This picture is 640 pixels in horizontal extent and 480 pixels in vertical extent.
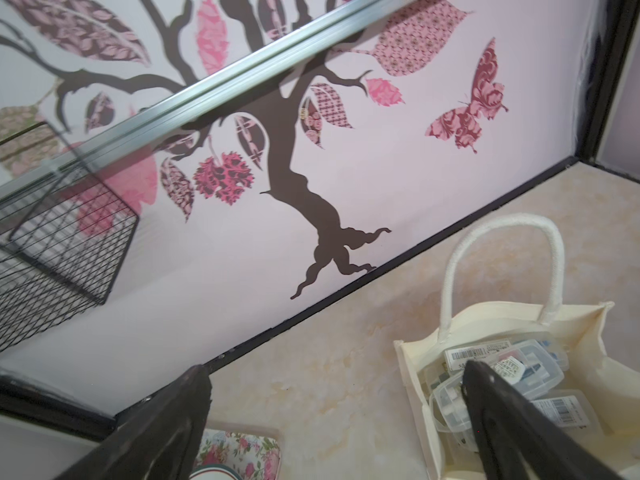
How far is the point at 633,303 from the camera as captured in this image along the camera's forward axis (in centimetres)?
36.5

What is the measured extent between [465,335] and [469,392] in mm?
267

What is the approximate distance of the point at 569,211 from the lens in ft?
1.611

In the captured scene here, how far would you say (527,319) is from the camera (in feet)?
0.958

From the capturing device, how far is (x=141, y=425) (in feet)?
0.233

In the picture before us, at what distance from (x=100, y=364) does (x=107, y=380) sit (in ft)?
0.151

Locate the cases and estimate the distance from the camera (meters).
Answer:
[507,361], 0.292 meters

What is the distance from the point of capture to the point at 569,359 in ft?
0.956

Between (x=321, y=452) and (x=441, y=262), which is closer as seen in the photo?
(x=321, y=452)

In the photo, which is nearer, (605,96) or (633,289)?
(633,289)

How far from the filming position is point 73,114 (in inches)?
12.53

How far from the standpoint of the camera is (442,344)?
322 mm

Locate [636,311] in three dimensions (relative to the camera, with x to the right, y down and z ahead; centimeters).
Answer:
(44.5, 9.4, 35.8)

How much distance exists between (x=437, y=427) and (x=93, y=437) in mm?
651

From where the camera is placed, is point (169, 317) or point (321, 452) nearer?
point (321, 452)

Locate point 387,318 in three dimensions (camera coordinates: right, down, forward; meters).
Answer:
(0.125, 0.133, 0.490)

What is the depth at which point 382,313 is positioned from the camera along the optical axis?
0.502 m

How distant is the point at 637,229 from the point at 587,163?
0.206m
